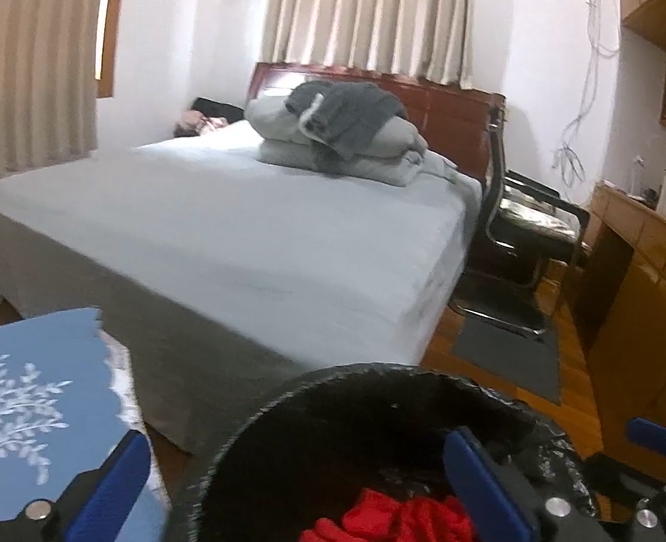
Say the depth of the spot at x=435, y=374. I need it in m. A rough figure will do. 0.3 meters
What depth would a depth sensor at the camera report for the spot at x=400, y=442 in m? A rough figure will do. 0.3 meters
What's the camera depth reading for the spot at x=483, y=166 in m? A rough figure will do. 2.0 meters
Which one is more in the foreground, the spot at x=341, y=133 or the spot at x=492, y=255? the spot at x=341, y=133
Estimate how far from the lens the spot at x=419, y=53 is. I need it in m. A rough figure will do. 2.0 meters
